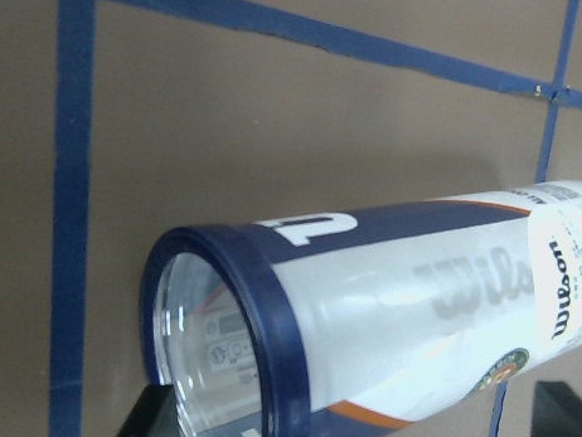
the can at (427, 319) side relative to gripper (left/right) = Right.
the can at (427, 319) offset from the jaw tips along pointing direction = 1.1 cm.
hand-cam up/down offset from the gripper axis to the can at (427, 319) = Up by 1.9 cm.
